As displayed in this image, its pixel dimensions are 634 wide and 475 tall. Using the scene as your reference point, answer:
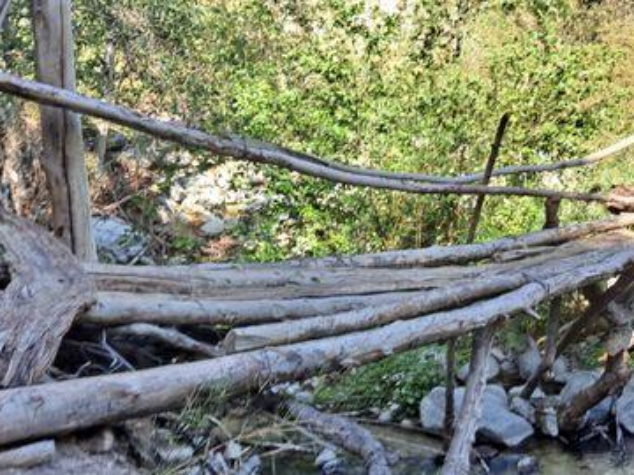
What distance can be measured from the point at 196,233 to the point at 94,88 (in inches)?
54.8

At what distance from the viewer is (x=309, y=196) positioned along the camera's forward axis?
20.5 feet

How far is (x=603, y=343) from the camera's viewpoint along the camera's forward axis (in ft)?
20.5

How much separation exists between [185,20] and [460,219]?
2.79m

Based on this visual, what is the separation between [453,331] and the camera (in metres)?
3.11

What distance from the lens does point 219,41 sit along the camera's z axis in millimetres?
7838

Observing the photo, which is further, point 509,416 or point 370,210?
point 370,210

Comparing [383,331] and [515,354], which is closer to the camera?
[383,331]

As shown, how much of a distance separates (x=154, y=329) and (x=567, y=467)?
3103 mm

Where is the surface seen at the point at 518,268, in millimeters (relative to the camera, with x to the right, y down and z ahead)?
(898, 137, 4087)

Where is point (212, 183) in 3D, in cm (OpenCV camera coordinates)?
(-89, -46, 789)

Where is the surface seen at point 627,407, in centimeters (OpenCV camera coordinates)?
(178, 97, 523)

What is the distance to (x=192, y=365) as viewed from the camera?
7.06 feet

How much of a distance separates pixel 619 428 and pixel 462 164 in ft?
8.42

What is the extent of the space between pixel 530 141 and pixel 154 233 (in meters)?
3.06

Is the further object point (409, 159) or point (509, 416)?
point (409, 159)

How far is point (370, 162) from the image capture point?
6.58 m

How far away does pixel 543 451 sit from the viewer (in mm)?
4953

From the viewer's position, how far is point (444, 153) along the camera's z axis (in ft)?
22.5

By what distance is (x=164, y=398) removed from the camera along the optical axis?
2.05 meters

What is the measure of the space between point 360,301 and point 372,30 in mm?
4168

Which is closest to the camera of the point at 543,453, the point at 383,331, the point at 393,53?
the point at 383,331

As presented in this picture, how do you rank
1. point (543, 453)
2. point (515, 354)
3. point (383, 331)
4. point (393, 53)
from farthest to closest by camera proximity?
point (393, 53)
point (515, 354)
point (543, 453)
point (383, 331)
